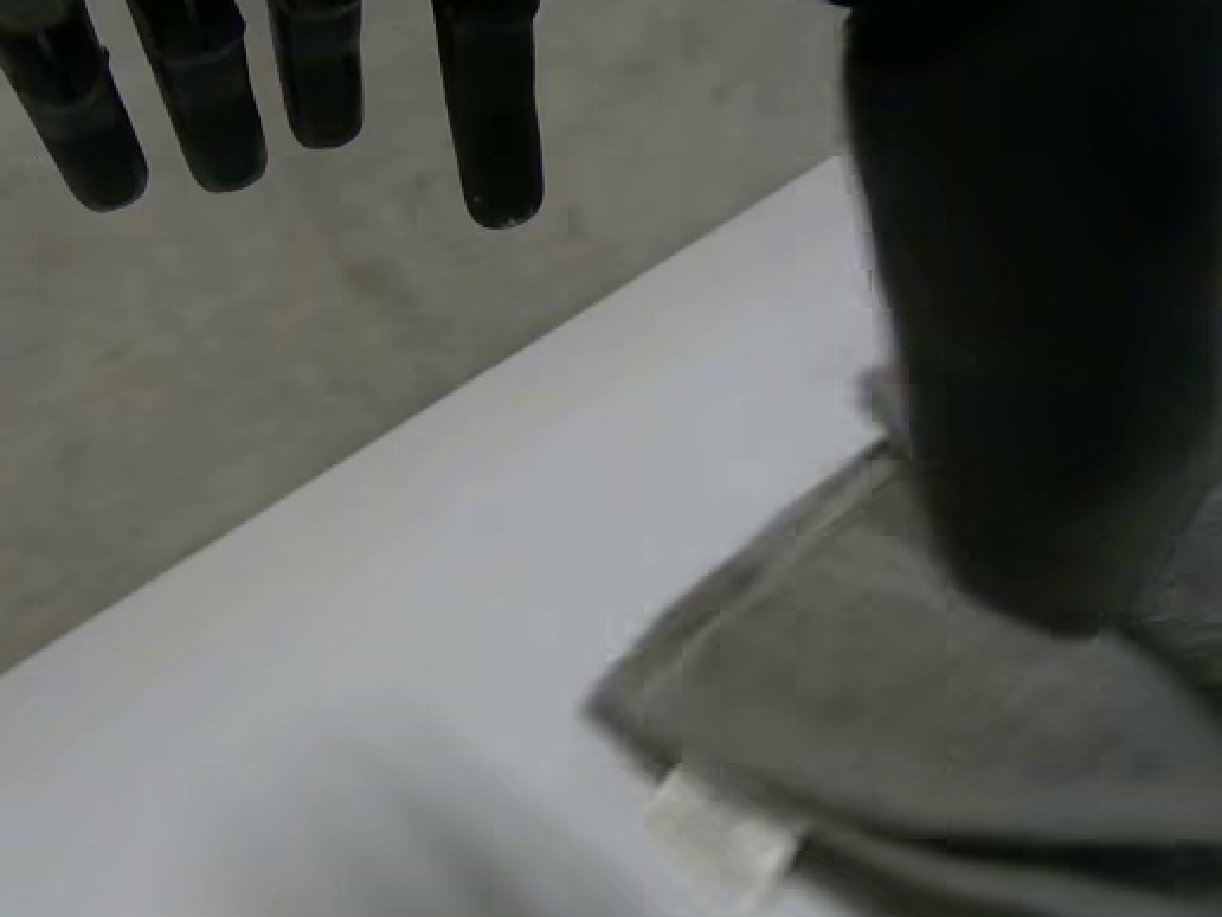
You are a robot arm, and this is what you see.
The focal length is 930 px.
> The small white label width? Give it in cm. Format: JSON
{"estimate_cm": 2.4}
